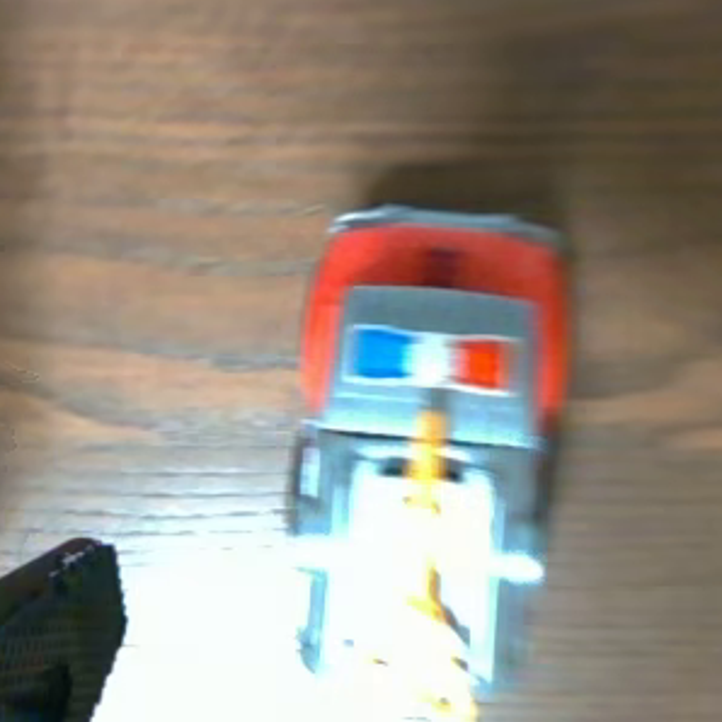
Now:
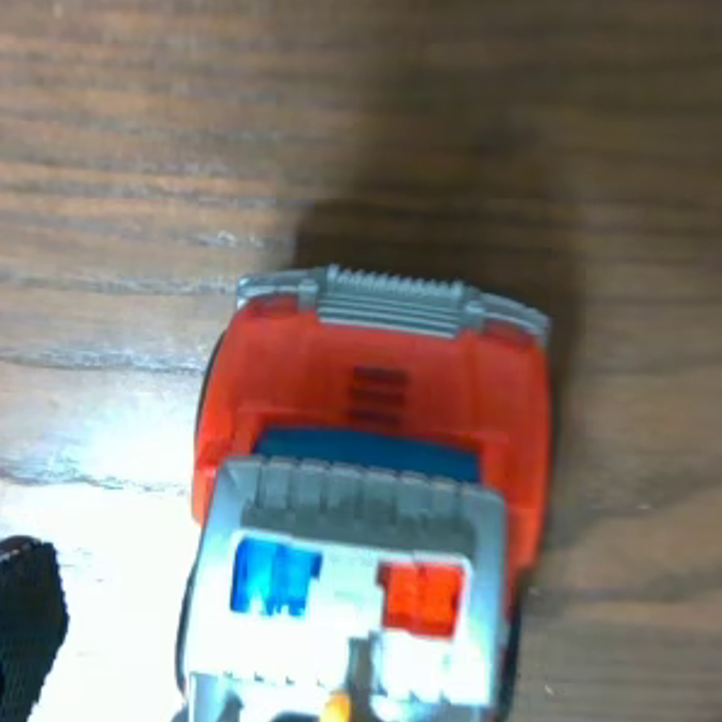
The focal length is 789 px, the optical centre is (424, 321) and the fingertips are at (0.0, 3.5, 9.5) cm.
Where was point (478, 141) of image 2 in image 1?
[560, 81]
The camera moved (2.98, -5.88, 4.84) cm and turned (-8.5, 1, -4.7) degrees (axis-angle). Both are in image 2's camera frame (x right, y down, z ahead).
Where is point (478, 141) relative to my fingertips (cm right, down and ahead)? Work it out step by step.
Match in image 1: (560, 81)
Lens distortion: small
With the camera's turn undone = (560, 81) rotated by (8.5, -1, 4.7) degrees = (579, -40)
Shift in y = -40 − 141 = -181 px
Pixels from centre = -40 − 321 = -361 px
Depth = (focal length × move down − pixels from centre × move ahead) / shift = (789 × (-5.88) − (-361) × 4.84) / (-181) = (-4639.32 − (-1747.24)) / (-181) = -2892.08 / (-181) = 16.0 cm
Right of the camera = (x − centre x) × depth / focal length = (478 − 424) × 16.0 / 789 = 1.1 cm
Down from the camera = (y − centre y) × depth / focal length = (141 − 321) × 16.0 / 789 = -3.7 cm
Offset = (right, down, depth) − fingertips = (1.1, -3.7, 16.0) − (0.0, 3.5, 9.5) = (1.1, -7.2, 6.5) cm
If I closed now, would that point be between the fingertips? no
